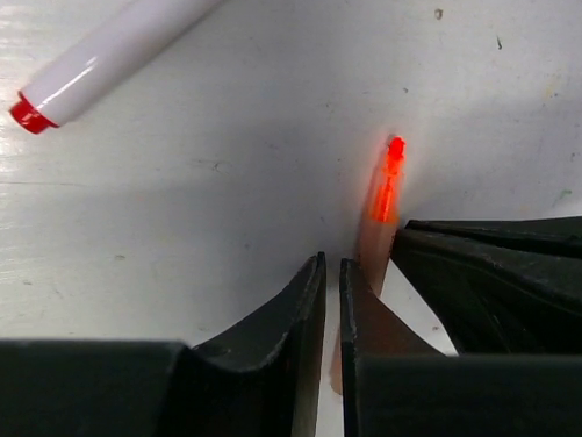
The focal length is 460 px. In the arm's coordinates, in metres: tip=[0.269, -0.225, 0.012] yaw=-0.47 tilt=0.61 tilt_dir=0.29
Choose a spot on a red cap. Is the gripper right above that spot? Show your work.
Red cap: pixel (23, 112)
Where the gripper would land: (327, 260)
Offset right in the image ~ -0.070 m
Offset up in the image ~ 0.060 m
Image right, in the arm's axes = (cos(yaw), sin(yaw)) = (cos(-0.47), sin(-0.47)) = (0.892, -0.453)
Image up, in the arm's axes = (-sin(yaw), cos(yaw)) = (0.453, 0.892)
Move = offset right * image right + offset up * image up = -0.070 * (0.892, -0.453) + 0.060 * (0.453, 0.892) = (-0.035, 0.085) m
New position = tip + move = (0.269, -0.225) + (-0.035, 0.085) = (0.234, -0.140) m
Distance to move = sqrt((-0.035)**2 + 0.085**2) = 0.092 m
Lined up (within 0.02 m)? 0.092 >= 0.02, so no
